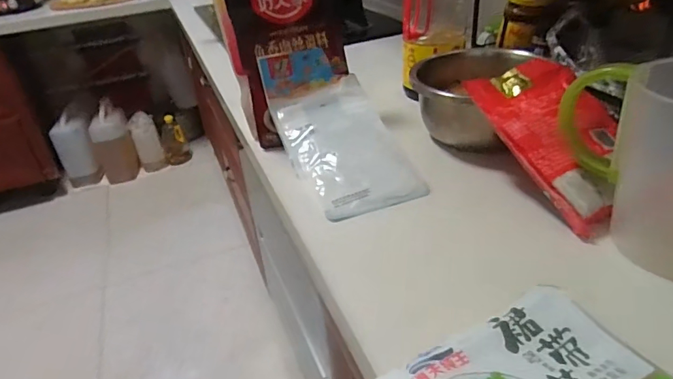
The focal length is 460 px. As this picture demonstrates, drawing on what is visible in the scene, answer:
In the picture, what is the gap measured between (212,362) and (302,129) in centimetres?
107.7

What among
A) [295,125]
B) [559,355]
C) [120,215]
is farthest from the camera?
[120,215]

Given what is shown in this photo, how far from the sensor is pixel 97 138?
7.892ft

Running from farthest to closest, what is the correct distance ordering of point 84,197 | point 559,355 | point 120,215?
1. point 84,197
2. point 120,215
3. point 559,355

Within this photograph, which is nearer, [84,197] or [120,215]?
[120,215]

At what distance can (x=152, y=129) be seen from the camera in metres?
2.52

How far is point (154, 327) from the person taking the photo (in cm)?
161.6

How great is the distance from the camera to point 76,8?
1.93 m

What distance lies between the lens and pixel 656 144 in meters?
0.39

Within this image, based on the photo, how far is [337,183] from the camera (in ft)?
1.84

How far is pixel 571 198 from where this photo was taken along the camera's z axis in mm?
447

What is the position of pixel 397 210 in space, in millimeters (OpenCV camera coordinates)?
(68, 23, 516)

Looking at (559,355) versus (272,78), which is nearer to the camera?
(559,355)

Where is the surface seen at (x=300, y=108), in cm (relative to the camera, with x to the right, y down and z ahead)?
(-5.2, -11.6, 66.0)

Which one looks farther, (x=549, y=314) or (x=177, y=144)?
(x=177, y=144)

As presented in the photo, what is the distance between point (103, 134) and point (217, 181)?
63.6 centimetres

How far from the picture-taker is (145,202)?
2341mm

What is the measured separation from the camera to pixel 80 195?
2.47 metres

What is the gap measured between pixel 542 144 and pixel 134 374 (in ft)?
4.73

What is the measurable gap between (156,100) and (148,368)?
163.8cm

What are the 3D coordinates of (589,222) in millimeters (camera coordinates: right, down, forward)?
(244, 32, 445)

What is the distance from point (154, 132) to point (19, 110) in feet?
2.00

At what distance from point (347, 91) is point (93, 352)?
4.673 ft
